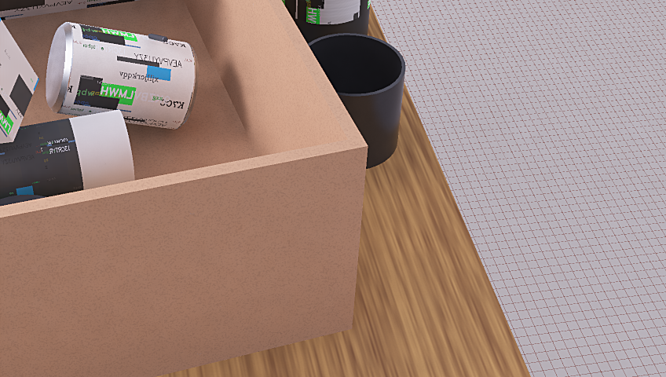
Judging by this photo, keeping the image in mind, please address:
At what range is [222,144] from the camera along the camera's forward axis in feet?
3.094

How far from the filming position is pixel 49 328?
0.694m

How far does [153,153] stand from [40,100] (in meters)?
0.126

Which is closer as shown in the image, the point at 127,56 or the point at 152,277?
the point at 152,277

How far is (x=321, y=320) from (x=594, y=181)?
1495 mm

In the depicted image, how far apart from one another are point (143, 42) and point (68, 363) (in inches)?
11.65

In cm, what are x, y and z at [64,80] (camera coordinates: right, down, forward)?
(-21.0, -8.4, 86.9)

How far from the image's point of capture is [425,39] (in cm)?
252.2

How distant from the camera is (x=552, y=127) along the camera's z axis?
230.1 cm

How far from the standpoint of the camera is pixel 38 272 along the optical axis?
26.00 inches

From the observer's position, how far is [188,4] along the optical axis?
109.2 centimetres

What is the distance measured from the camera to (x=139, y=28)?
1068mm

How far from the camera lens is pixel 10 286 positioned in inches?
25.98

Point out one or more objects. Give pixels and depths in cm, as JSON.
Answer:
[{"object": "can", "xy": [121, 75], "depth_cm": 88.4}]

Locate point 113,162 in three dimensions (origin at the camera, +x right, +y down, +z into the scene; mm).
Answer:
(-169, -20, 858)

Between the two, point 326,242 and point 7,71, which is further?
point 7,71

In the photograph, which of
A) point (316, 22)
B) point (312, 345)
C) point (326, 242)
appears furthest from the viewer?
point (316, 22)

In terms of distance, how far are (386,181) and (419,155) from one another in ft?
0.151
